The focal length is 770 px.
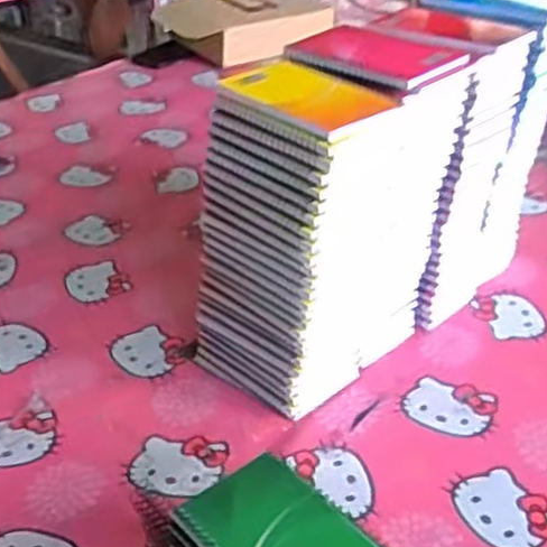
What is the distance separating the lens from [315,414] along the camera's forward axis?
2.353 ft

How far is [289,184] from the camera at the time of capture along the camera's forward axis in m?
0.589

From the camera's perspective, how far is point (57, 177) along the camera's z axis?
1.155 metres

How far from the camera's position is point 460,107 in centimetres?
68.3

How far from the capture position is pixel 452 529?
0.603 m

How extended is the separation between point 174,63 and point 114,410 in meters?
0.987

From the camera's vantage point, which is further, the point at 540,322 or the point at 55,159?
the point at 55,159

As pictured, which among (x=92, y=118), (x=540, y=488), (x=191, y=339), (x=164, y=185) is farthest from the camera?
(x=92, y=118)

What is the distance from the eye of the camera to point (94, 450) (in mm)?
671

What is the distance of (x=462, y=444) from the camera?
69.0 centimetres

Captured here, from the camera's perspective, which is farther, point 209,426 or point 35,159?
point 35,159

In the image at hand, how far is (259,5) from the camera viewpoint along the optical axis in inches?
64.78

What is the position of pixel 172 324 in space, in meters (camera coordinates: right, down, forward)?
(-0.109, 0.055, 0.825)

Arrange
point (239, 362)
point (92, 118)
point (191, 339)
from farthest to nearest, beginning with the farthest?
point (92, 118), point (191, 339), point (239, 362)

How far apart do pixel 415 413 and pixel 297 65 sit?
1.069 ft

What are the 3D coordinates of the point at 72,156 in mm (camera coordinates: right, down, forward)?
(-314, -182, 1210)

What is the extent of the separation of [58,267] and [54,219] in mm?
128

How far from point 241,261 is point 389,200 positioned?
0.133m

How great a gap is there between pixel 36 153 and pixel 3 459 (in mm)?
675

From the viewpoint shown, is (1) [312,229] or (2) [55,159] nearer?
(1) [312,229]

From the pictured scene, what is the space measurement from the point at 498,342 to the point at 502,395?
0.090 meters

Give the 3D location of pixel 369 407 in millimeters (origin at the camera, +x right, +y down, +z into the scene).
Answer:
(89, 126, 724)

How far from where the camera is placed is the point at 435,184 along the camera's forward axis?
0.716 meters
